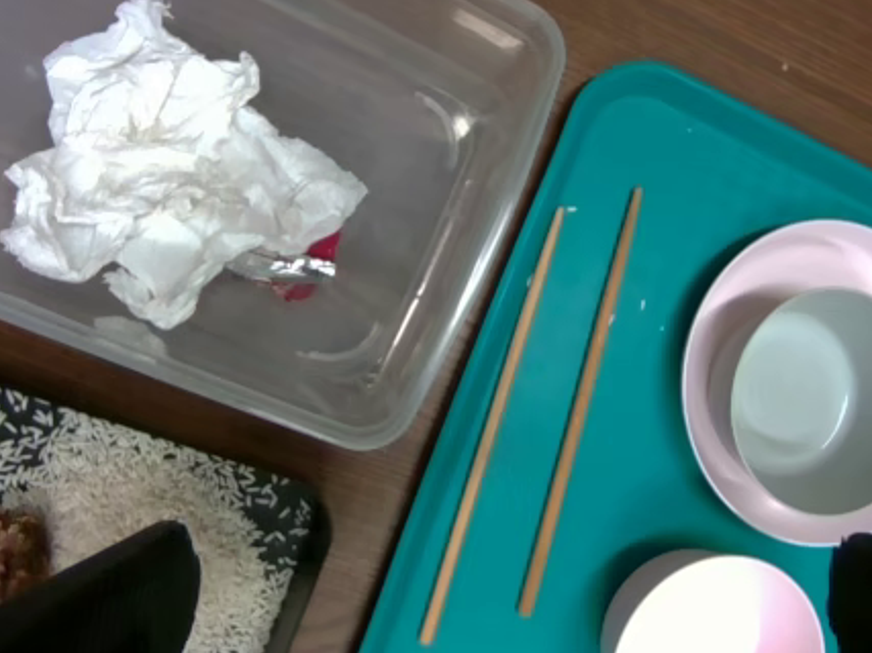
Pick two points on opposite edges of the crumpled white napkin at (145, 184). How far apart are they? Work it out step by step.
Real size ≈ 11.7 cm
Endpoints: (42, 275), (260, 83)
Apparent size = sqrt((260 - 42)^2 + (275 - 83)^2) = 290 px
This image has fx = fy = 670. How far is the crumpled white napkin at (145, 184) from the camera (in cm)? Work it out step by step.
Distance from the camera = focal length * real size / apparent size = 670 * 11.7 / 290 = 27.0 cm
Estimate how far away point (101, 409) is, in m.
0.314
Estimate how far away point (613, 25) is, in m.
0.373
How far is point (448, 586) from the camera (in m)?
0.344
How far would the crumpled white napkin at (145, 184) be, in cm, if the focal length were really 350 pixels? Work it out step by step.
Distance from the camera = focal length * real size / apparent size = 350 * 11.7 / 290 = 14.1 cm
